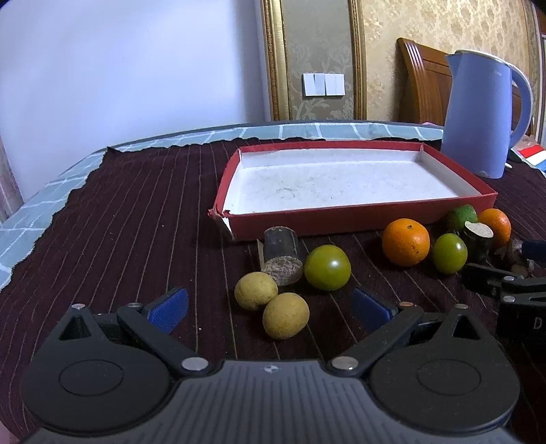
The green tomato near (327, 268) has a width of 3.3 centimetres.
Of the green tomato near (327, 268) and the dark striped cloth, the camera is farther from the dark striped cloth.
